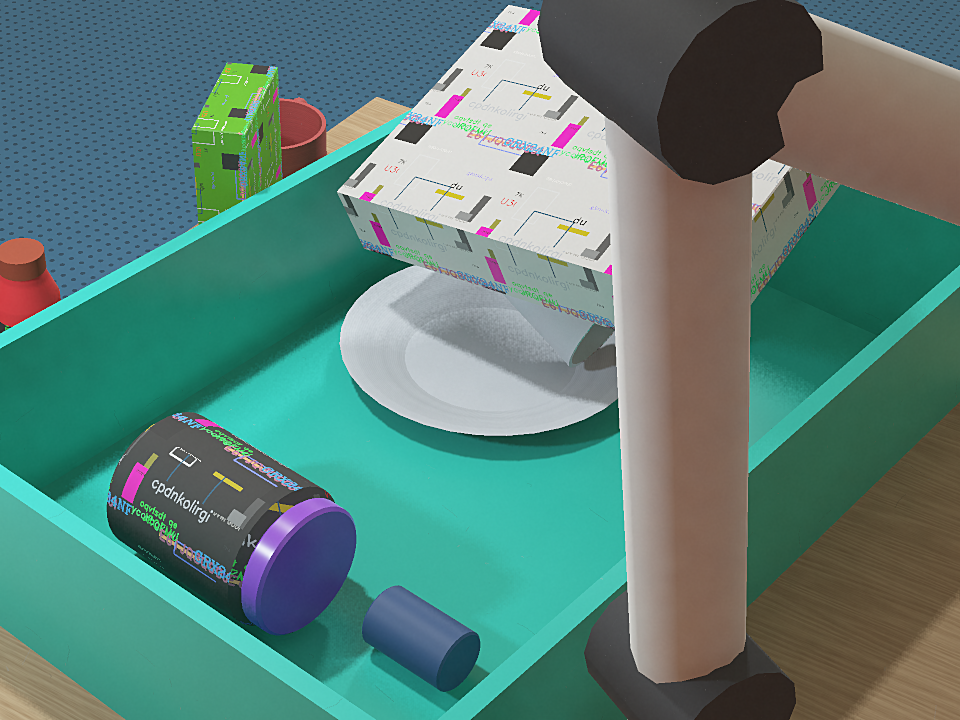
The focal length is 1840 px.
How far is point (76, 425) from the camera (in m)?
1.148
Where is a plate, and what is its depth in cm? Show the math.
Location: (467, 359)
Opposite edges: (344, 320), (607, 405)
Span in the image = √((607 − 344)² + (405 − 320)²) = 276 px
Actual span ≈ 19.6 cm
Distance from the camera = focal length × actual span ÷ span in the image = 1840 × 19.6 ÷ 276 = 130.7 cm
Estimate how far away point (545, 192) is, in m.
1.154
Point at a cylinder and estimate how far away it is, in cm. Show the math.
Location: (421, 638)
Opposite edges: (370, 606), (470, 669)
Span in the image = √((470 − 370)² + (669 − 606)²) = 118 px
Actual span ≈ 6.6 cm
Distance from the camera = focal length × actual span ÷ span in the image = 1840 × 6.6 ÷ 118 = 102.9 cm
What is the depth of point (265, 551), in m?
0.999
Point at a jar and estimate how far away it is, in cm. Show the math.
Location: (231, 523)
Opposite edges: (125, 451), (337, 592)
Span in the image = √((337 − 125)² + (592 − 451)²) = 255 px
Actual span ≈ 14.6 cm
Distance from the camera = focal length × actual span ÷ span in the image = 1840 × 14.6 ÷ 255 = 105.3 cm
